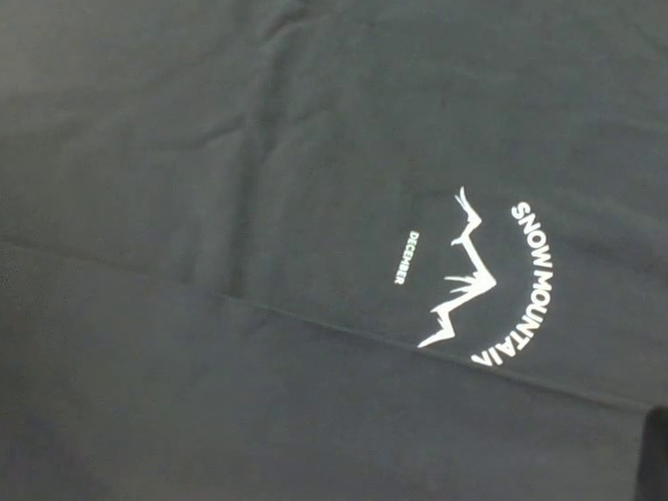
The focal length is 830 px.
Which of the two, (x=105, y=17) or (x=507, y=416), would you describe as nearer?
(x=507, y=416)

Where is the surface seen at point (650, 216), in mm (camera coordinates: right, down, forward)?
(155, -17, 397)

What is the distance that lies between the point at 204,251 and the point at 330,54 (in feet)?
0.419

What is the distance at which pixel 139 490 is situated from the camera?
36.8cm

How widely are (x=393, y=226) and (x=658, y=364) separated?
140 mm

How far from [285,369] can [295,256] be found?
0.055 metres

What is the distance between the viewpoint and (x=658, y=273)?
38.6 cm

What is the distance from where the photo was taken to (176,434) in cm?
37.5

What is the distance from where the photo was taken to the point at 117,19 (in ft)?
1.515

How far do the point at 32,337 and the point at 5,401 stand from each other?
30 mm

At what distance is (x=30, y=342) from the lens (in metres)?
0.395

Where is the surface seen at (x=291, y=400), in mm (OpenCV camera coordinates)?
(-19, 67, 377)

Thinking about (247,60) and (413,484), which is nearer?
(413,484)

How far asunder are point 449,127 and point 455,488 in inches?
7.08

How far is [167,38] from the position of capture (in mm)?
455

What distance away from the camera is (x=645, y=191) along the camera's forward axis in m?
0.403

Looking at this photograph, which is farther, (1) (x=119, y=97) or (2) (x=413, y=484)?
(1) (x=119, y=97)

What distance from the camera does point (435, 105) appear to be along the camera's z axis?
16.92 inches

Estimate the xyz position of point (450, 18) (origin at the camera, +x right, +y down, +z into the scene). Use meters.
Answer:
(0.064, -0.126, 0.450)

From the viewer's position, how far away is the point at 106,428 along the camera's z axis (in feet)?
1.242

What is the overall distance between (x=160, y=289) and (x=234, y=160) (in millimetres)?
75
